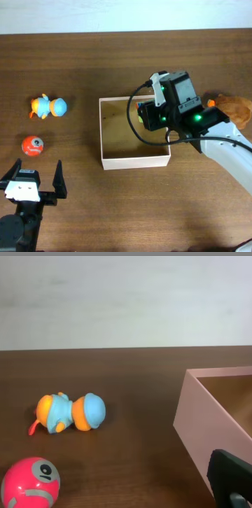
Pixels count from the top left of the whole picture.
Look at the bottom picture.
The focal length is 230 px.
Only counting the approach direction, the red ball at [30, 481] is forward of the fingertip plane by 8.0 centimeters.
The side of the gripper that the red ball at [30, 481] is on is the left.
